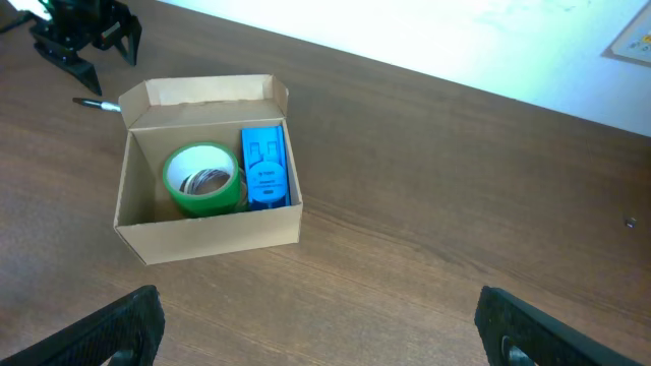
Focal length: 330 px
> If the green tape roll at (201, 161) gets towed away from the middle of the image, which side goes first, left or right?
Left
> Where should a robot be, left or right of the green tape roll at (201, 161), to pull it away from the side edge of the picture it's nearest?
Right
